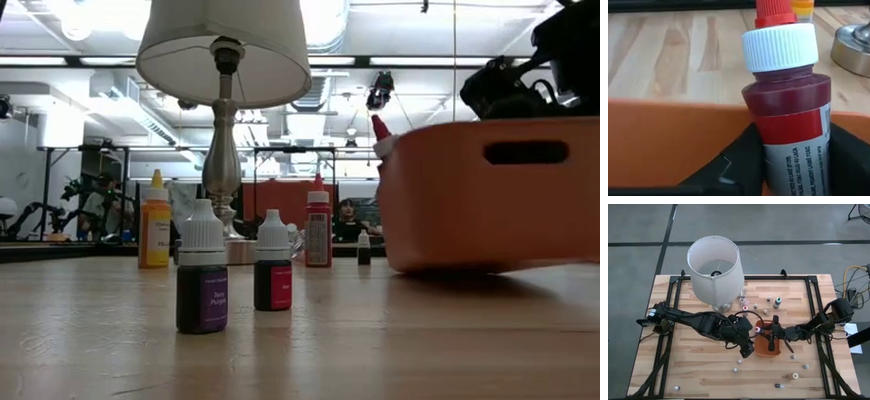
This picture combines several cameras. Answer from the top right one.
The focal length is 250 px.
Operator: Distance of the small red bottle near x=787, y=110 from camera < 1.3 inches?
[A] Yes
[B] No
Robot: [B]
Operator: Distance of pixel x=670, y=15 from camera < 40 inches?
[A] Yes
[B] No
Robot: [A]
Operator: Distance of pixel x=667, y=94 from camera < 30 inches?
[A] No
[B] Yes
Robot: [B]
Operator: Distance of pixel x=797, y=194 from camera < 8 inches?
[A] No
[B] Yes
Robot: [B]
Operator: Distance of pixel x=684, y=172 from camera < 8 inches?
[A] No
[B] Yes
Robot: [B]
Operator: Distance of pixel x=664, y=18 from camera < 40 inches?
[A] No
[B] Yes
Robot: [B]
